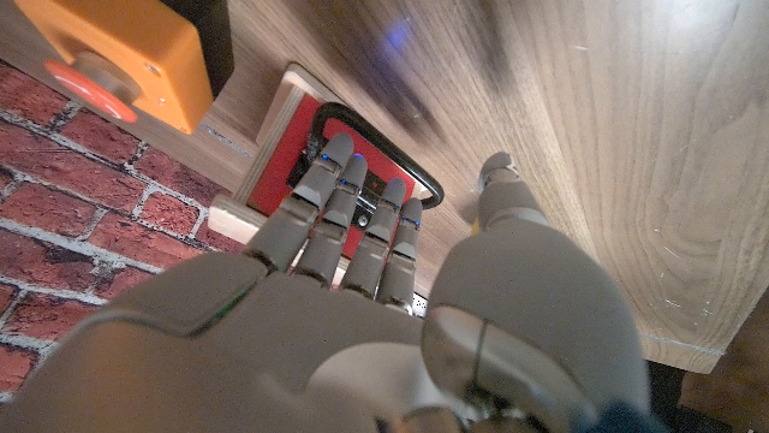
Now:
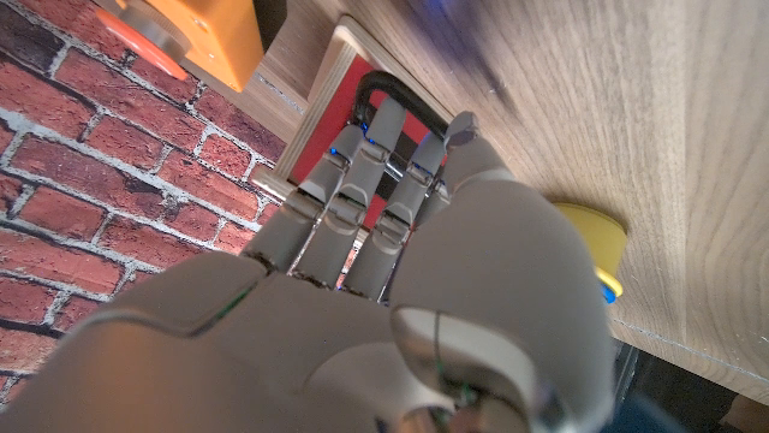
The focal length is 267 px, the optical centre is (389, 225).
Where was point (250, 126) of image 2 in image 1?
[197, 182]
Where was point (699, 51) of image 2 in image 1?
[541, 70]
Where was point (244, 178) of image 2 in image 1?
[192, 235]
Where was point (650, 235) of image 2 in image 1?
[562, 222]
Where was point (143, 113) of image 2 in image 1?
[73, 177]
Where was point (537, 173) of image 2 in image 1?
[467, 183]
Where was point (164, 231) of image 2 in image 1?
[93, 303]
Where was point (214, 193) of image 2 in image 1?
[157, 253]
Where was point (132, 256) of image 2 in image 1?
[50, 339]
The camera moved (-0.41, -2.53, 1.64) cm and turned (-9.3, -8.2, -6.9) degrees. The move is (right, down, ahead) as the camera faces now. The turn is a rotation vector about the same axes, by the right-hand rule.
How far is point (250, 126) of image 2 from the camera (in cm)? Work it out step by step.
In image 1: (197, 182)
Lens distortion: small, but non-square pixels can throw off triangulation
Depth by eye ≈ 56.3 cm
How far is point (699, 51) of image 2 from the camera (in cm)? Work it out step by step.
In image 1: (541, 70)
Lens distortion: small, but non-square pixels can throw off triangulation
Depth by eye ≈ 9.3 cm
